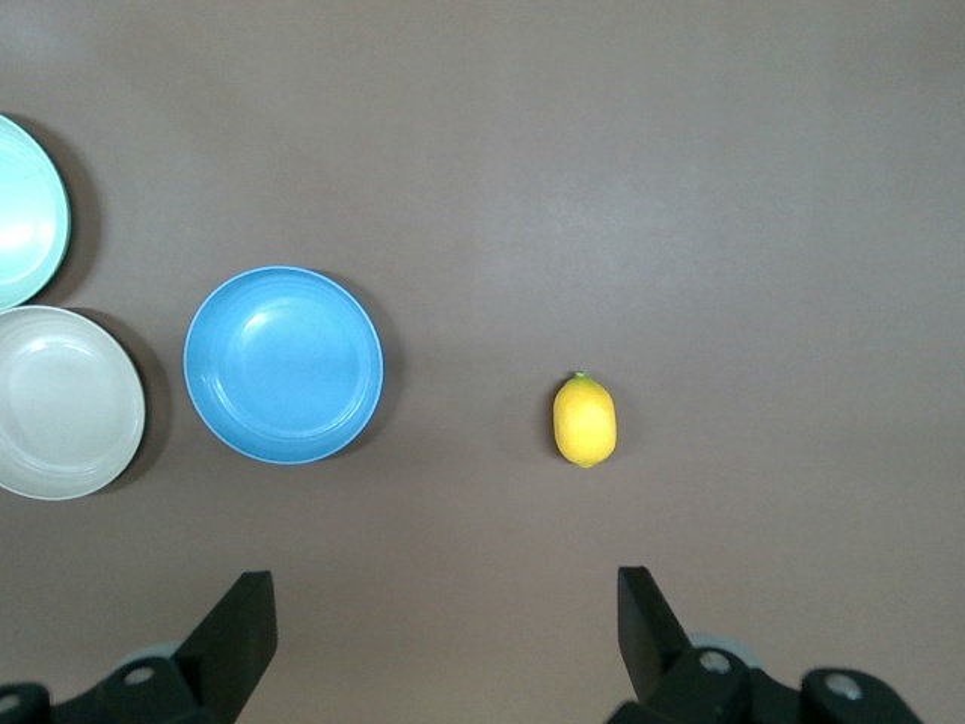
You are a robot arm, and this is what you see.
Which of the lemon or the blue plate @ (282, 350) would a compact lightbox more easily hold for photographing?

The lemon

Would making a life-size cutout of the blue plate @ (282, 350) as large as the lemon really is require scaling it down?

Yes

